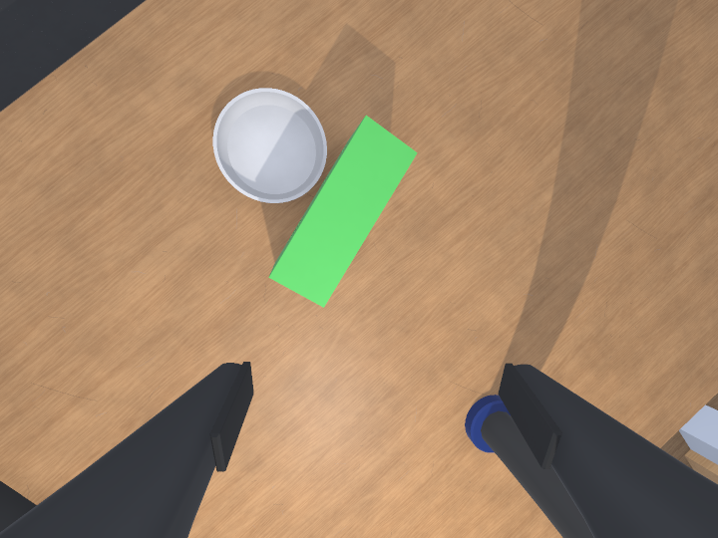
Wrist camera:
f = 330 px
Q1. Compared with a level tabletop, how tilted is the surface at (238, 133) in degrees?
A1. 0°

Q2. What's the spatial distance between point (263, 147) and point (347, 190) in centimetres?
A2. 15.0 cm

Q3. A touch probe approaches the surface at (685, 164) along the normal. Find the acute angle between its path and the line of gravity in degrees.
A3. 0°

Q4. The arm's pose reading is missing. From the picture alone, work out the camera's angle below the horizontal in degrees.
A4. 76°

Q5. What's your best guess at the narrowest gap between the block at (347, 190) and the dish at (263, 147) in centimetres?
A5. 0.7 cm

